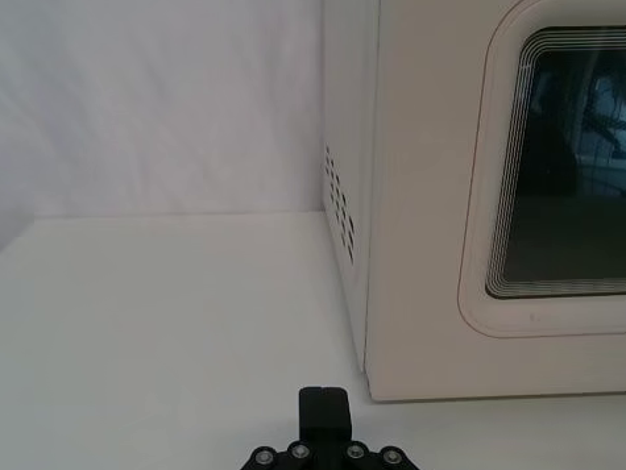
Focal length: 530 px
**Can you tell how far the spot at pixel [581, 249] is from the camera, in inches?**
That's 9.5 inches.

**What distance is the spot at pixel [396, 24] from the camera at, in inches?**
7.4 inches.

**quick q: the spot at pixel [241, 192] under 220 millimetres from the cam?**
no

